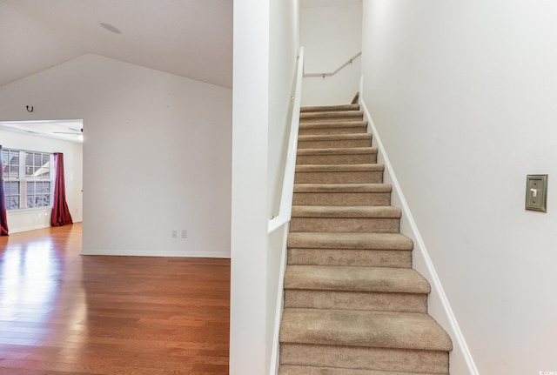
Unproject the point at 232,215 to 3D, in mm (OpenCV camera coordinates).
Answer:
(-197, 120, 1116)

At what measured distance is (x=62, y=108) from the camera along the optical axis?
435cm

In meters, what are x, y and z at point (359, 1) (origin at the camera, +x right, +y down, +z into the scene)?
(1.46, -3.35, 4.65)

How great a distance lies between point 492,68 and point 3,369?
3166mm

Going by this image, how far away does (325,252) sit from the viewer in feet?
6.04

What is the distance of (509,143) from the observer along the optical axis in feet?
3.25

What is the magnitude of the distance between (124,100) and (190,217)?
7.25ft

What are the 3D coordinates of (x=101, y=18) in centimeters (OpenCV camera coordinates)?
(-203, -194, 297)

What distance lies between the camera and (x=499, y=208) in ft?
3.44

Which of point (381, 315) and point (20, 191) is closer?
point (381, 315)

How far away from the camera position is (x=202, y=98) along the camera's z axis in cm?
420

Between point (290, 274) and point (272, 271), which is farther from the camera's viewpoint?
point (290, 274)

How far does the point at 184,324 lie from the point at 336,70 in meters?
4.56

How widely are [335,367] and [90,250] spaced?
177 inches

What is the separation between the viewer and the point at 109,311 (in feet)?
7.67

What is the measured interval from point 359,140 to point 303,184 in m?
0.94

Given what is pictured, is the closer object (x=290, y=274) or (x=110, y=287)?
(x=290, y=274)

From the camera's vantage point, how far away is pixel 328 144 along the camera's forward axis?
294 cm

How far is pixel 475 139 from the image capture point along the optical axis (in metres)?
1.19

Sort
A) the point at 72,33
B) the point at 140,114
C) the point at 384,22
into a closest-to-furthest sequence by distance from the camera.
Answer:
the point at 384,22 < the point at 72,33 < the point at 140,114

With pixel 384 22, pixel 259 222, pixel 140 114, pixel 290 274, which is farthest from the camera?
pixel 140 114

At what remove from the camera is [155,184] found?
4.24 metres

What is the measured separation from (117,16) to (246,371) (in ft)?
11.8
